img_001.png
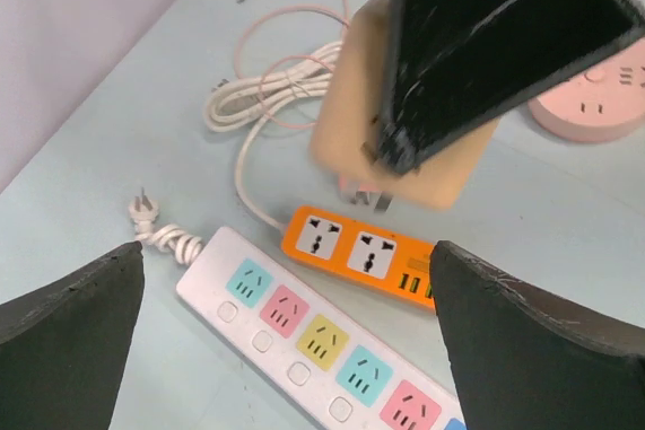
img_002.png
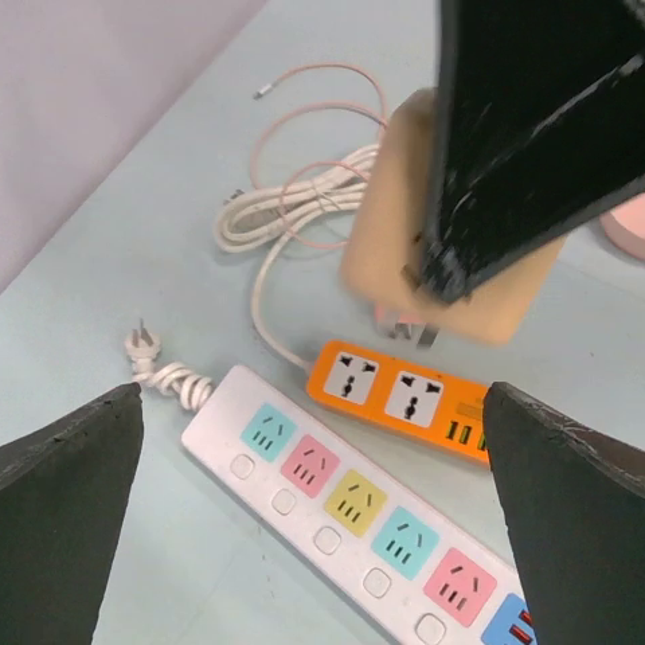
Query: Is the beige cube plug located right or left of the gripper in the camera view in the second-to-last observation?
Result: right
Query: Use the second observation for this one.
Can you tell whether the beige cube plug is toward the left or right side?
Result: right
